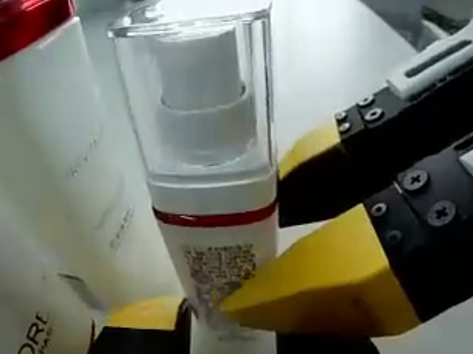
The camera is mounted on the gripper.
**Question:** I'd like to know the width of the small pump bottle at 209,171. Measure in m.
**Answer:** About 0.028 m.

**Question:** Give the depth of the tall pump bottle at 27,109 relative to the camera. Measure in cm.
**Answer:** About 6.2 cm.

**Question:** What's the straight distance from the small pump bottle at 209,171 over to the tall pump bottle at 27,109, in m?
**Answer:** Somewhere around 0.042 m.

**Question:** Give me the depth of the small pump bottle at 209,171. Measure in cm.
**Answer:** Roughly 6.5 cm from the viewpoint.

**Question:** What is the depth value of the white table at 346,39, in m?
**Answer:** It's roughly 0.382 m from the lens.

